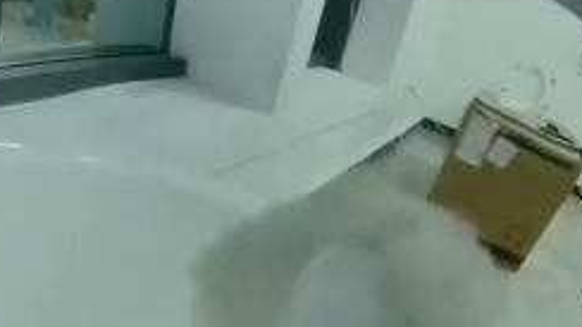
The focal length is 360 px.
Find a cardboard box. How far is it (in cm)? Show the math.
Pixel: (506, 180)
Edge pixels: (446, 155), (557, 211)
Apparent size = √((557 − 446)² + (211 − 155)²) = 124 px
Physical size ≈ 47.9 cm
Depth = focal length × physical size / apparent size = 360 × 47.9 / 124 = 139.1 cm
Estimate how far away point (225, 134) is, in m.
0.650
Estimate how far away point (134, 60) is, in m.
0.729
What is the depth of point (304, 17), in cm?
71.1
